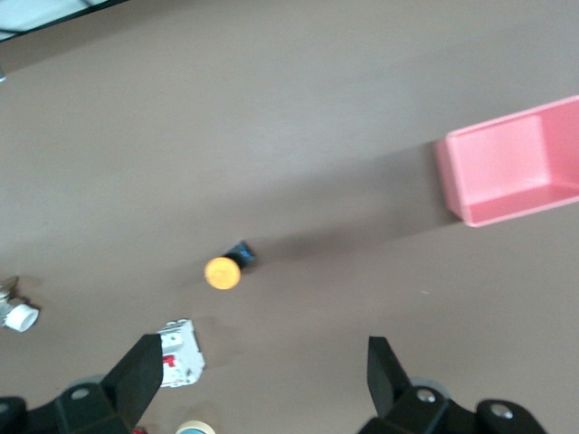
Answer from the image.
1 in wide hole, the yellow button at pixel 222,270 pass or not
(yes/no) no
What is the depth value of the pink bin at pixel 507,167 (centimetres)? 44.3 cm
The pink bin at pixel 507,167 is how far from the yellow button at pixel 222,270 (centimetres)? 37.9 cm
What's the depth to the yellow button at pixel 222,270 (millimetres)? 405 mm
